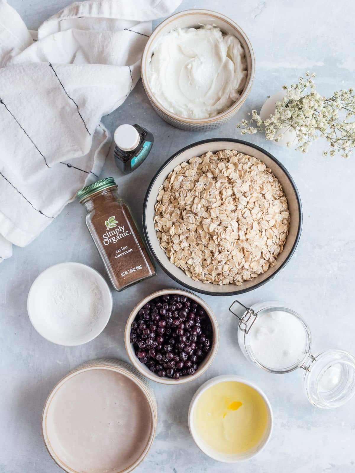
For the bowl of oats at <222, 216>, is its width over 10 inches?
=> Nope
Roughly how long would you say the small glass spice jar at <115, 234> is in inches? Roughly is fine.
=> 4 inches
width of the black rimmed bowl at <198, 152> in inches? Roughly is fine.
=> 6 inches
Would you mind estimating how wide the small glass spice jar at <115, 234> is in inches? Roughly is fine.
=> 2 inches
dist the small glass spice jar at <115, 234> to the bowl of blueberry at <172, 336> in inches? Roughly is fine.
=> 5 inches
